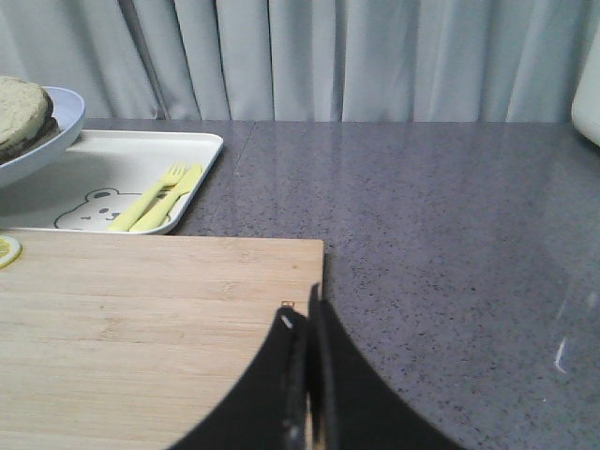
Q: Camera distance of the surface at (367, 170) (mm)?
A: 581 mm
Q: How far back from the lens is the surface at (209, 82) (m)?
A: 0.722 m
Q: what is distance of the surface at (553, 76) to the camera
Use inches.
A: 26.3 in
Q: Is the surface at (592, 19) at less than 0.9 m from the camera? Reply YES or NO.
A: YES
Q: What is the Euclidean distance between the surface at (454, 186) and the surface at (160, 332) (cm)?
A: 37.2 cm
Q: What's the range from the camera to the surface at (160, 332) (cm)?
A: 31.5 cm
